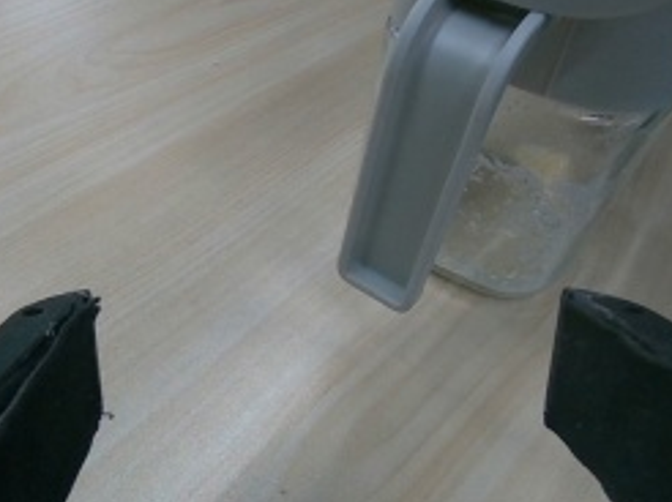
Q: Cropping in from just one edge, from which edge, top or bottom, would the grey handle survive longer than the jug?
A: bottom
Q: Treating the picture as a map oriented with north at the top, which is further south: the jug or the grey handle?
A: the jug
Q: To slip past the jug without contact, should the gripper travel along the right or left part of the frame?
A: left
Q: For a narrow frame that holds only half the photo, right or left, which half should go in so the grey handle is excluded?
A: left
